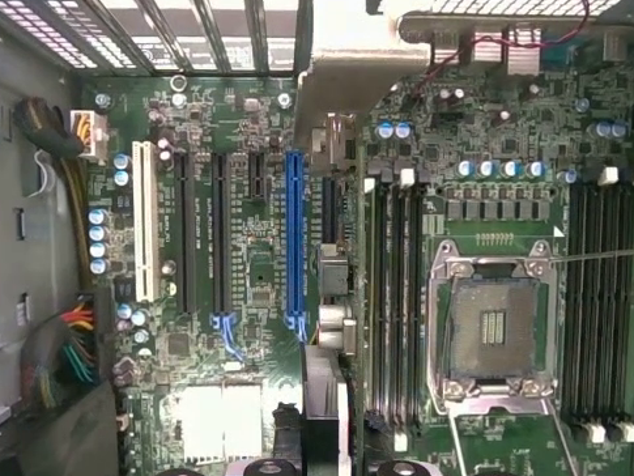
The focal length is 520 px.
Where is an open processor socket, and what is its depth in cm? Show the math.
Position in the image: (493, 330)
Endpoints: (491, 255), (491, 408)
Span in pixels = 408 - 255 = 153 px
Physical span ≈ 8.7 cm
Depth = focal length * physical span / span in pixels = 520 * 8.7 / 153 = 29.6 cm
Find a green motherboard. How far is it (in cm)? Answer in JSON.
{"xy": [241, 277], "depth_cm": 29.1}
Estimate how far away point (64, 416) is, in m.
0.22
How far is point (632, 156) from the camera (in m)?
0.29
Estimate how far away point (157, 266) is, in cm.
28.4
